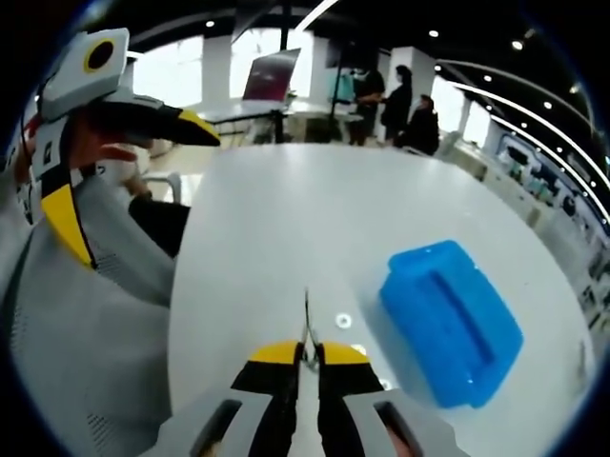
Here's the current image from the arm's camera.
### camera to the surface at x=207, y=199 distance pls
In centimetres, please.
Roughly 32.8 cm

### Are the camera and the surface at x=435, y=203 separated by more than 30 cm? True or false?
True

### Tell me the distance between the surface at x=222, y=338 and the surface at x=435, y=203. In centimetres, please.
Roughly 49.5 cm

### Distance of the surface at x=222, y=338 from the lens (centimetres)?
Roughly 16.0 cm

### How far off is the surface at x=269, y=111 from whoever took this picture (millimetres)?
Roughly 543 mm

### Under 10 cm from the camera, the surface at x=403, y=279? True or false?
False

